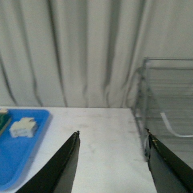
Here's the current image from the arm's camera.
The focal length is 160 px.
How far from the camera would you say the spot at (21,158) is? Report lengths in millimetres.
468 mm
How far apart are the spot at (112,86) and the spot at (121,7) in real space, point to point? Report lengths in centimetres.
27.1 cm
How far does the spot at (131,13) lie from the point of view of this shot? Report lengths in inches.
19.2 in
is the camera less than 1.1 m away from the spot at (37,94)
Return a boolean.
true
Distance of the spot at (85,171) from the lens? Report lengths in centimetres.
43.0 cm
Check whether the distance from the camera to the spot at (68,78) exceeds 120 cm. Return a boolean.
false
